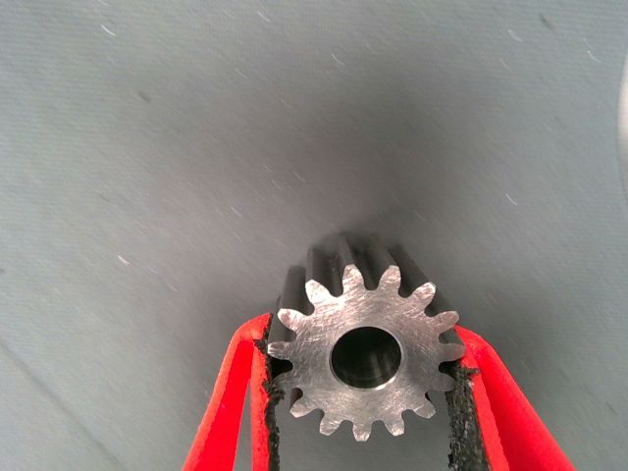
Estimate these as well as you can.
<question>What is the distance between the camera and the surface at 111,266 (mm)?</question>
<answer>96</answer>
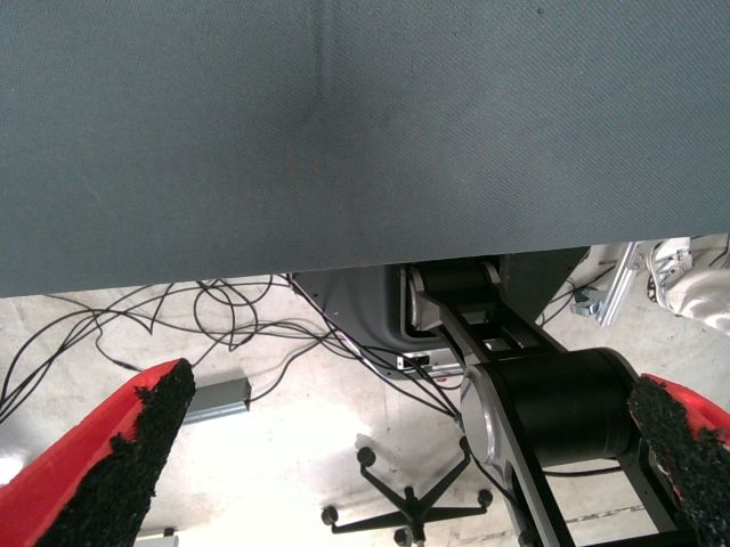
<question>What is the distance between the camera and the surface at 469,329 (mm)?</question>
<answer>631</answer>
